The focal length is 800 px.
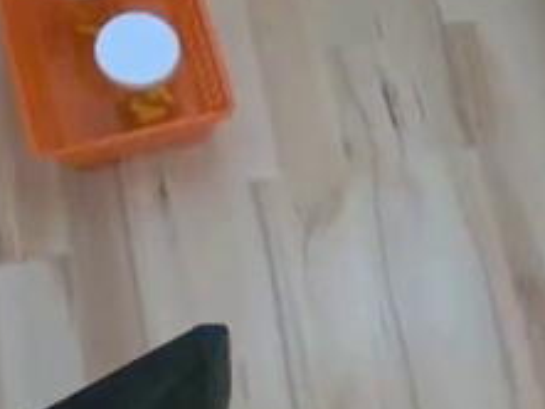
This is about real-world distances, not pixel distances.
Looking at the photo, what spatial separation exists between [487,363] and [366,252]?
101mm

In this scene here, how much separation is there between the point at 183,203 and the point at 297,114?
93 mm

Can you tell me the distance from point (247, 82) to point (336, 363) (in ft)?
0.617

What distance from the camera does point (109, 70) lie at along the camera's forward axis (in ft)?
1.465

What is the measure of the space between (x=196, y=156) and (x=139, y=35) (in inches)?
3.44

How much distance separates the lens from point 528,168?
20.43 inches

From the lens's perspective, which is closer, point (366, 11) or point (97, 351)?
point (97, 351)

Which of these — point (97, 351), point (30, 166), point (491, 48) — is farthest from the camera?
point (491, 48)

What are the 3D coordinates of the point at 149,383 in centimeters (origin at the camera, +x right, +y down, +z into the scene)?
(-1.3, 1.9, 8.7)

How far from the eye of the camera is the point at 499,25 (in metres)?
0.550

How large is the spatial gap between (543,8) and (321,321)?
277 mm

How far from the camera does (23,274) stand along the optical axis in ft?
1.575

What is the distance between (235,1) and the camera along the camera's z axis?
54.3cm

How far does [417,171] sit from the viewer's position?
1.686 ft

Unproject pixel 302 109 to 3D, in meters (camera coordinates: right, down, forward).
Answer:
(0.021, -0.061, 0.522)

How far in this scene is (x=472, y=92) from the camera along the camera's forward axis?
1.748 feet

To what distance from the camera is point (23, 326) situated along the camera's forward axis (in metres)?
0.471

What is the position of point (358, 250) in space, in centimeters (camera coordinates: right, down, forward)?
(5.5, 2.8, 49.5)

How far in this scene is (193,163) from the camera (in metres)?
0.507

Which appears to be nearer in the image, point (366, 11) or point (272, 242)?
point (272, 242)

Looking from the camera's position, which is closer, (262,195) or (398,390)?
(398,390)

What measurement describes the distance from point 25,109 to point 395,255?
228 mm

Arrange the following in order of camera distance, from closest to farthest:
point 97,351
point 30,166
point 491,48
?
point 97,351 < point 30,166 < point 491,48
